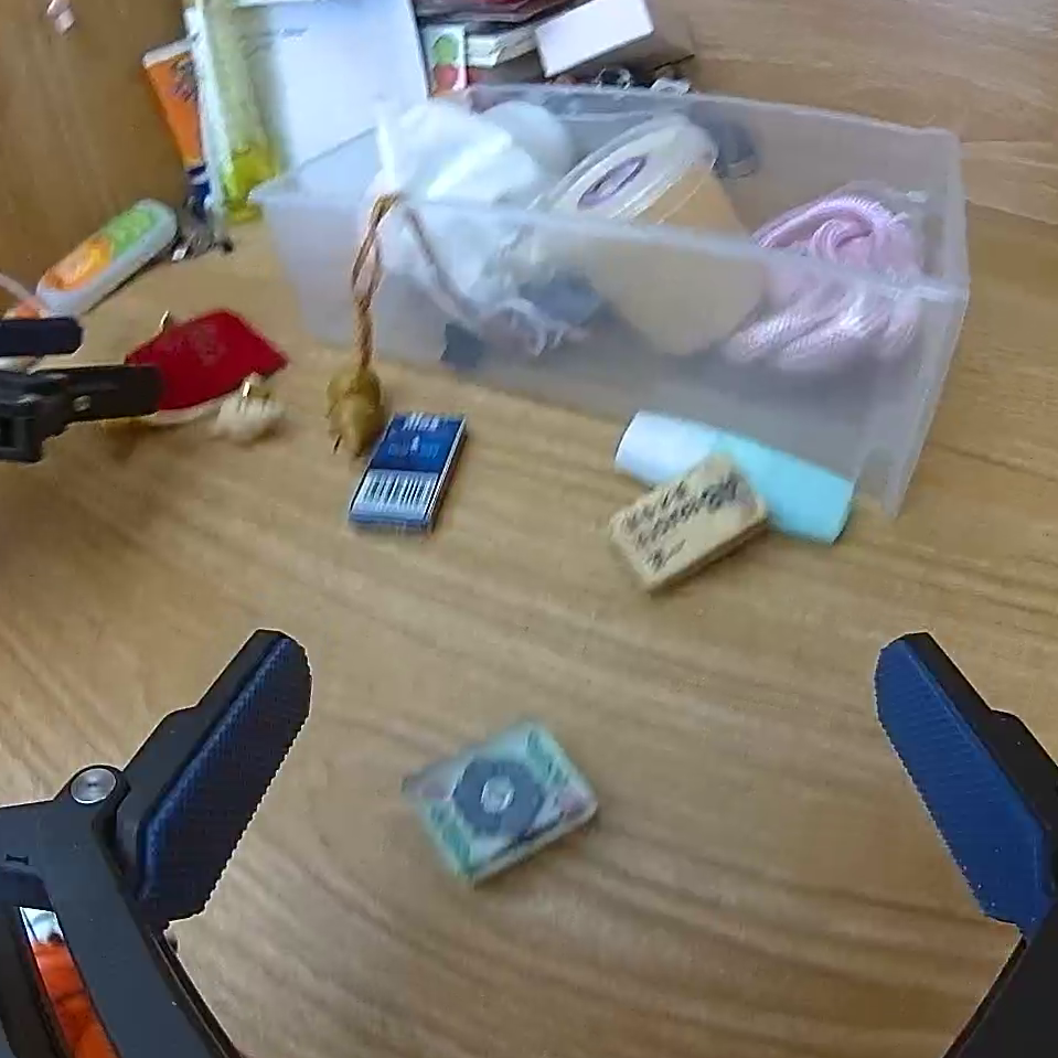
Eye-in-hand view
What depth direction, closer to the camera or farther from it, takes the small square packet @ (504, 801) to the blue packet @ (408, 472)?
farther
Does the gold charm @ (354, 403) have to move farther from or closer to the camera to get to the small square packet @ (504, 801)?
closer
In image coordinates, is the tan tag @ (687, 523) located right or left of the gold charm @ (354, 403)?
right
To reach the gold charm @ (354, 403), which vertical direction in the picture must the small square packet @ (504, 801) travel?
up
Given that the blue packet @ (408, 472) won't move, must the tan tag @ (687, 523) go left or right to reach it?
left
